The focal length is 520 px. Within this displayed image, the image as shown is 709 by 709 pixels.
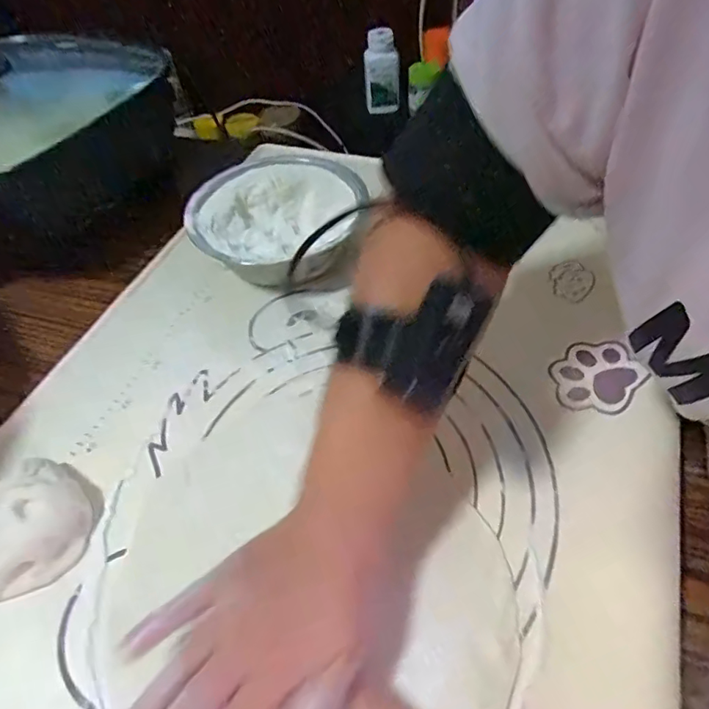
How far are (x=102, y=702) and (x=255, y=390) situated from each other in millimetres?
221

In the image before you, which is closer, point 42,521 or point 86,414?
point 42,521

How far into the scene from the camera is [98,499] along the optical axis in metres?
0.36

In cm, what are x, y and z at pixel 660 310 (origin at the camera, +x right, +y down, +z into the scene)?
(14.9, -2.2, 25.3)

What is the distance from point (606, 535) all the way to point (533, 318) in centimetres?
21.5

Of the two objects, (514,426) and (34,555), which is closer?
(34,555)

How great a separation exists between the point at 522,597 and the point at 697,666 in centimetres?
9.7

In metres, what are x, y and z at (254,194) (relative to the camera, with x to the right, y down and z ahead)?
(-0.100, -0.159, 0.516)

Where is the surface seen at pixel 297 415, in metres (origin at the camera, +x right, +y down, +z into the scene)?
(-0.045, 0.048, 0.407)

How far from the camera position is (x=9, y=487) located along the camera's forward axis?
343mm

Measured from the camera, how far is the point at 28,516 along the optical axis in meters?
0.34

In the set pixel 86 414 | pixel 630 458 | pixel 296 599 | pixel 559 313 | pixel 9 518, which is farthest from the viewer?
pixel 559 313

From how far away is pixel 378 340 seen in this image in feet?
0.92

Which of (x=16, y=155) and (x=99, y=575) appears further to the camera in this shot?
(x=16, y=155)

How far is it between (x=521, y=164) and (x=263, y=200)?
0.32 metres

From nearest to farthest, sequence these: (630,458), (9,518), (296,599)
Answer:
(296,599)
(9,518)
(630,458)

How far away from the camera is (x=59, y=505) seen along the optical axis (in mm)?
346

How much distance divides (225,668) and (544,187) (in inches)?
11.29

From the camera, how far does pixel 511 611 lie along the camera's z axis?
310 millimetres

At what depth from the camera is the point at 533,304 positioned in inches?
19.48

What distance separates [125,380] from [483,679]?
1.132ft

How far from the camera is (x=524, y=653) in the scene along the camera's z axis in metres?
0.29

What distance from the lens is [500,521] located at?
344 millimetres
